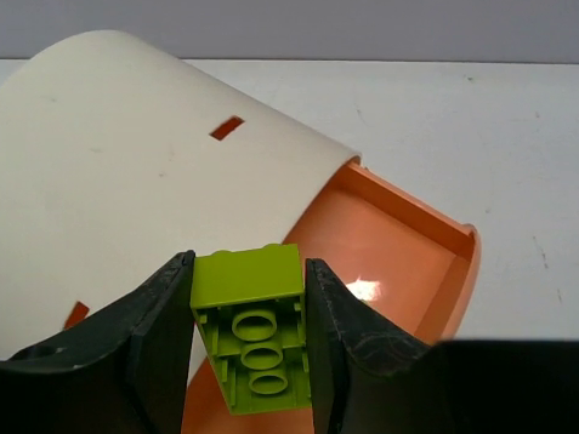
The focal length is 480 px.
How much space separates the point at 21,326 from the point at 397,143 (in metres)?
0.40

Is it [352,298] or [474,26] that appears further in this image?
[474,26]

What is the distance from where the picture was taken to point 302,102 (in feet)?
1.70

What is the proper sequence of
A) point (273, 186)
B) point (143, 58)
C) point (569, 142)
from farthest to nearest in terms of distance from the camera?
point (569, 142), point (143, 58), point (273, 186)

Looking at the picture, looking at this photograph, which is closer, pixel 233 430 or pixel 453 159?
pixel 233 430

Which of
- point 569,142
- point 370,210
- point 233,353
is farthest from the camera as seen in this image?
point 569,142

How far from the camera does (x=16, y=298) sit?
0.20 meters

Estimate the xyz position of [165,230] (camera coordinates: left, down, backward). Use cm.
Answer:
(5.3, 0.6, -20.2)

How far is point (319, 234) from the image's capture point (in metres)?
0.28

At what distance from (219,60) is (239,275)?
0.45 meters

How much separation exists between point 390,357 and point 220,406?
0.18m

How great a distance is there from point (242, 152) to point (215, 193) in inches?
1.06

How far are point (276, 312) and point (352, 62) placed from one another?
452 millimetres

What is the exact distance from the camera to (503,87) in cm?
53.3

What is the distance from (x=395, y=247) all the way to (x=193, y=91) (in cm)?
14.3

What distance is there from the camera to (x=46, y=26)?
0.49 meters

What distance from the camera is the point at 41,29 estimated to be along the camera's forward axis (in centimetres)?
49.3

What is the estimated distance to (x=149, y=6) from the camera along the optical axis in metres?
0.47

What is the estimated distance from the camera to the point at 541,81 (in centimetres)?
53.8

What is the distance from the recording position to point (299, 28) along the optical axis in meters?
0.49

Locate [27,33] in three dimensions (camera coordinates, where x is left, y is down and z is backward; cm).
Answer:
(28.4, -19.9, -49.8)

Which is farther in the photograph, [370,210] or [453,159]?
[453,159]

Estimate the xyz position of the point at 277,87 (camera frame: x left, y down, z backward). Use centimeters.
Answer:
(1.4, -14.2, -52.4)
